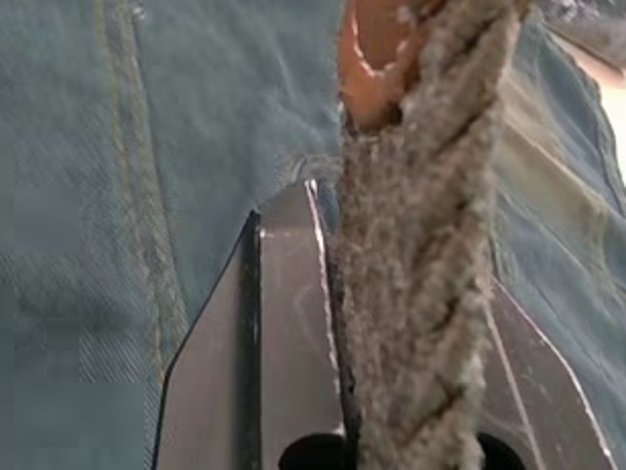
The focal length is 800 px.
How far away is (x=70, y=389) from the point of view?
0.14m

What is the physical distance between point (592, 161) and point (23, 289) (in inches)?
14.05

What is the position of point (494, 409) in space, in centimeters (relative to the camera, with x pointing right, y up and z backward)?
(1.4, -1.3, -6.4)

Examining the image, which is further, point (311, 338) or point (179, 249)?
point (179, 249)

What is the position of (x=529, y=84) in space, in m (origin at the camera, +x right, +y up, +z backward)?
(0.114, 0.080, -0.424)

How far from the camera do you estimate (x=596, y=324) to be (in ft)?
1.07

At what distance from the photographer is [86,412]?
0.14 metres

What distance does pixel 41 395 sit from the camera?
0.14 m

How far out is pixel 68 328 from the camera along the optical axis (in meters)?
0.14

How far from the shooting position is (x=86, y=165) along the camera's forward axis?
167 millimetres

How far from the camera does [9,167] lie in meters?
0.15

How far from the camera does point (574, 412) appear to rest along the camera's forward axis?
0.07 metres

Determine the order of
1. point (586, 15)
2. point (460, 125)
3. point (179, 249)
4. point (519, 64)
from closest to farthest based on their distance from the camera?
point (460, 125) → point (179, 249) → point (519, 64) → point (586, 15)

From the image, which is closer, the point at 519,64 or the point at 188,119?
the point at 188,119

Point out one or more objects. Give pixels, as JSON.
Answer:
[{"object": "braided belt", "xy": [419, 340]}]

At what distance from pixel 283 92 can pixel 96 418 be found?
0.401 feet

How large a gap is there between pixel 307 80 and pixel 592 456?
0.20m

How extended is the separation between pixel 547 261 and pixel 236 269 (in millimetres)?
265
